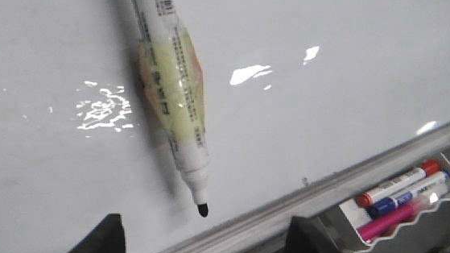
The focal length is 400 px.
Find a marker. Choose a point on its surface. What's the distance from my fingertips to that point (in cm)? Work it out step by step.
Where the fingertips would meet: pixel (206, 243), depth ~ 11.6 cm
Marker: pixel (171, 72), depth ~ 16.3 cm
Forward = object depth - fingertip depth = 16.3 - 11.6 = 4.7 cm
Right of the fingertips ~ -1.5 cm
Down from the fingertips ~ -5.7 cm
Total distance = sqrt(forward**2 + right**2 + down**2) = sqrt(4.7**2 + (-1.5)**2 + (-5.7)**2) = 7.5 cm
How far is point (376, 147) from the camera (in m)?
0.278
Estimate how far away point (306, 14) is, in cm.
23.0
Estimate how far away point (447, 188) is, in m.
0.516
